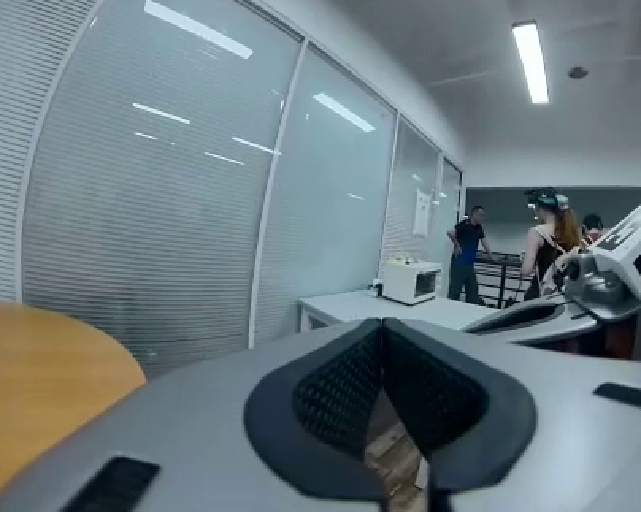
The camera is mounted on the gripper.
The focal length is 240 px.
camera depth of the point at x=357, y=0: 1.3 m.
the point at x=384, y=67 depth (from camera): 1.7 m.
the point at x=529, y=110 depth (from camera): 2.3 m.
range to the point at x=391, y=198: 2.0 m.
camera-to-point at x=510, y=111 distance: 2.5 m.
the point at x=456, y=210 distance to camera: 3.1 m.
